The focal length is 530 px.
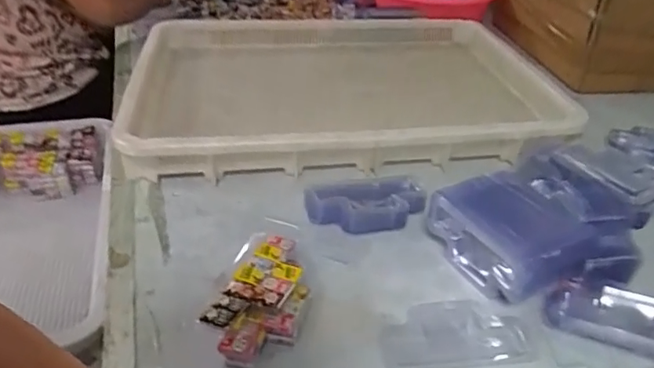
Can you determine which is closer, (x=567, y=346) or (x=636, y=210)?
(x=567, y=346)

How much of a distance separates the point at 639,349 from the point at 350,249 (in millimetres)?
293

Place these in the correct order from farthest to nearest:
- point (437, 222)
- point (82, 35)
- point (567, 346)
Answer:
point (82, 35) → point (437, 222) → point (567, 346)

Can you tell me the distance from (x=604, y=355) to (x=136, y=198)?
0.53 meters

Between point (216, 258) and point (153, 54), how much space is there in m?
0.53

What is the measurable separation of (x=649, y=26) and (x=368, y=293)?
70.6cm

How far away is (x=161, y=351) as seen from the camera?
1.532 feet

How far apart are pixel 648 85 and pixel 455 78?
349 mm

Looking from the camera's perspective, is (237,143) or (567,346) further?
(237,143)

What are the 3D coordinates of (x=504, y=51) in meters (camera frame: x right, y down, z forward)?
(0.341, -0.254, 1.014)

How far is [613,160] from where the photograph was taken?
64.4cm

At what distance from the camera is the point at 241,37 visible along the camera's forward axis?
1000mm

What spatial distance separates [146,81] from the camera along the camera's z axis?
961 millimetres

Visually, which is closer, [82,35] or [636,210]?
[636,210]

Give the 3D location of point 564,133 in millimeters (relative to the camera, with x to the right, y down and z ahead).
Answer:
(313, -66, 687)

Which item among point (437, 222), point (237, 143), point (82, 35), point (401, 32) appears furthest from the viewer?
point (82, 35)

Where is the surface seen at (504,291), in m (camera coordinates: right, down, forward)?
(0.172, 0.104, 0.504)

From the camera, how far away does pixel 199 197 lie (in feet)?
2.18

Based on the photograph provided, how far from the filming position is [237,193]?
668mm

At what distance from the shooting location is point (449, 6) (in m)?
1.03

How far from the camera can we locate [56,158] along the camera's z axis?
815mm

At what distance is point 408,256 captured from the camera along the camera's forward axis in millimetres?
582
